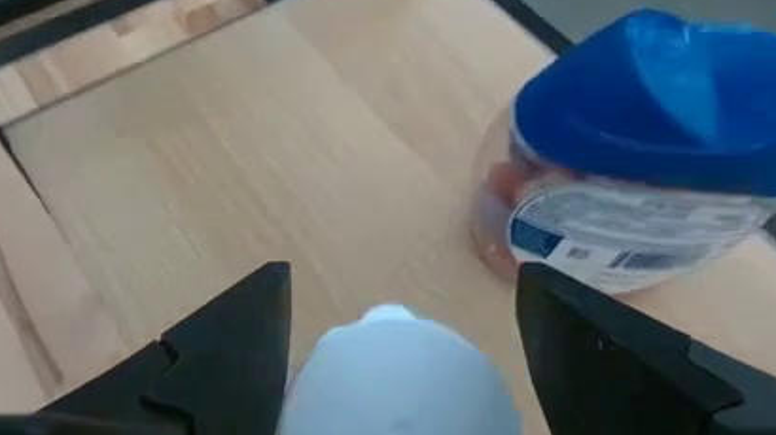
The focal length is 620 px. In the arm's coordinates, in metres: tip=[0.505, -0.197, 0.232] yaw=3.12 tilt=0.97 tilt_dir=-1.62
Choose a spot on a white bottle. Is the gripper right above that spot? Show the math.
White bottle: pixel (396, 401)
Going straight down, the gripper lands at: (375, 407)
Gap right in the image: about -0.005 m (measured in the arm's xy plane; from this camera angle, the point appears right of the landing spot)
Gap up in the image: about -0.024 m
Image right, in the arm's axes = (cos(yaw), sin(yaw)) = (cos(3.12), sin(3.12)) = (-1.000, 0.022)
Image up, in the arm's axes = (-sin(yaw), cos(yaw)) = (-0.022, -1.000)
Move = gap right * image right + gap up * image up = -0.005 * (-1.000, 0.022) + (-0.024) * (-0.022, -1.000) = (0.006, 0.024) m
Goal = tip + move = (0.505, -0.197) + (0.006, 0.024) = (0.511, -0.173) m
Distance to move = sqrt(0.006^2 + 0.024^2) = 0.025 m
Lined up (within 0.02 m)? 0.025 >= 0.02, so no
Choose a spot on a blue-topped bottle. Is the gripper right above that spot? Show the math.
Blue-topped bottle: pixel (661, 137)
Going straight down, the gripper lands at: (375, 407)
Gap right in the image: about 0.055 m
Gap up in the image: about 0.034 m
Image right, in the arm's axes = (cos(yaw), sin(yaw)) = (cos(3.12), sin(3.12)) = (-1.000, 0.022)
Image up, in the arm's axes = (-sin(yaw), cos(yaw)) = (-0.022, -1.000)
Move = gap right * image right + gap up * image up = 0.055 * (-1.000, 0.022) + 0.034 * (-0.022, -1.000) = (-0.056, -0.033) m
Goal = tip + move = (0.505, -0.197) + (-0.056, -0.033) = (0.449, -0.230) m
Distance to move = sqrt((-0.056)^2 + (-0.033)^2) = 0.065 m
Lined up (within 0.02 m)? 0.065 >= 0.02, so no
